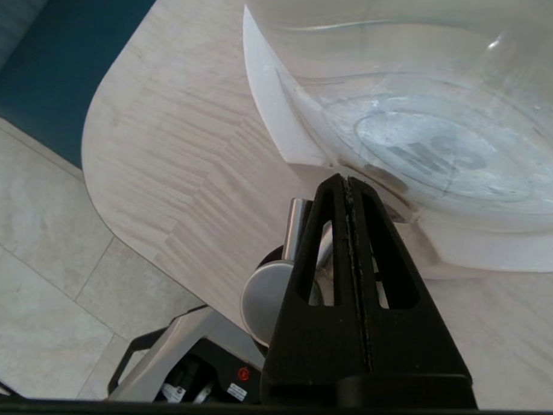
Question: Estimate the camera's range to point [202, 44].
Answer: It's about 18.0 inches away.

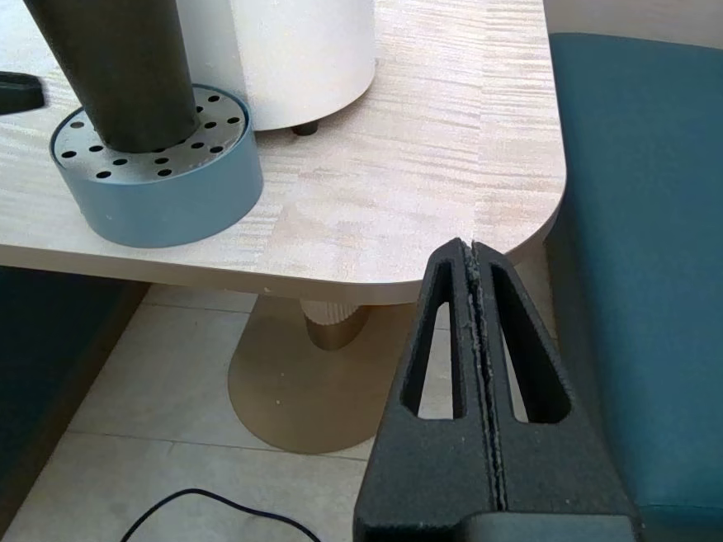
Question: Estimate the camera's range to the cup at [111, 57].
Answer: It's about 11.6 inches away.

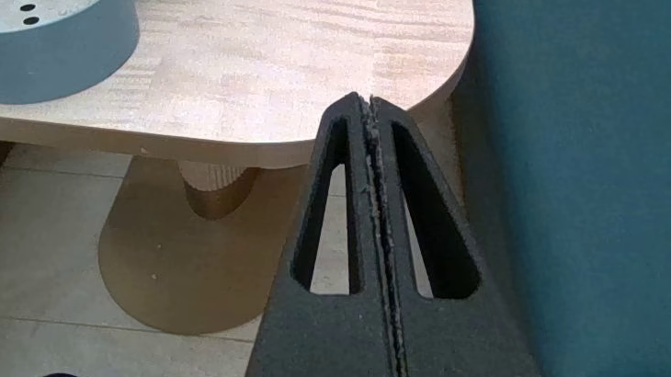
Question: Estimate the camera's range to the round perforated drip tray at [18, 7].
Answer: It's about 11.9 inches away.

